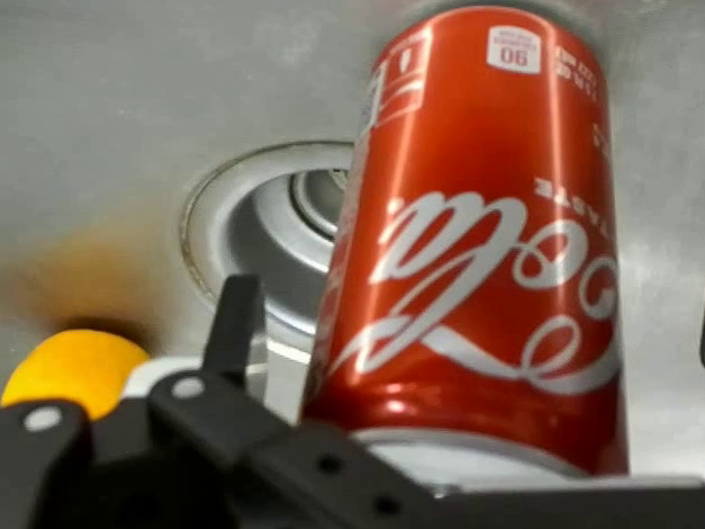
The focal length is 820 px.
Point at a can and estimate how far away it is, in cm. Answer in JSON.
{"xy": [481, 239], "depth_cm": 13.9}
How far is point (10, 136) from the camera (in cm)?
23.7
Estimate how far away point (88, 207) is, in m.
0.258
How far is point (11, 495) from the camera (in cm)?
9.3
